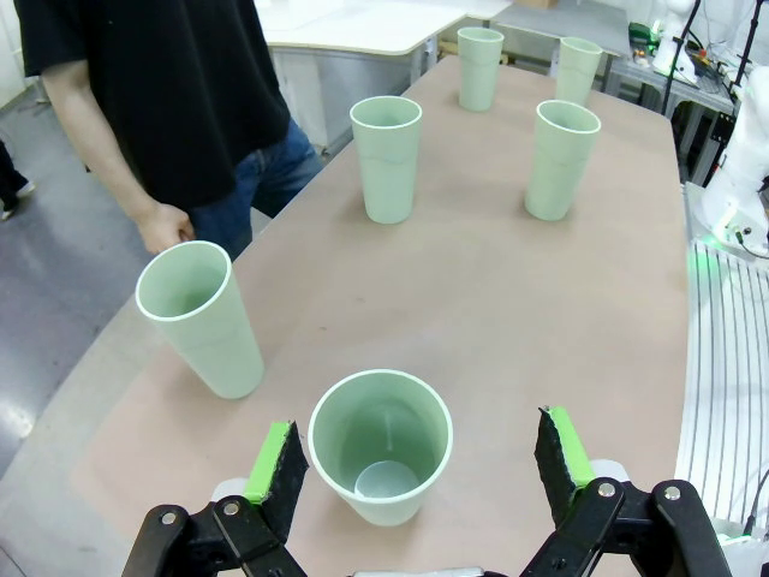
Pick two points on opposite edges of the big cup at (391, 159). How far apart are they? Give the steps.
True size ≈ 7.3 cm
Edges: (359, 159), (417, 159)
Apparent size = 417 - 359 = 58 px
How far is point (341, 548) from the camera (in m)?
0.346
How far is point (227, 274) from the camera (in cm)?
33.7
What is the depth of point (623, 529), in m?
0.081
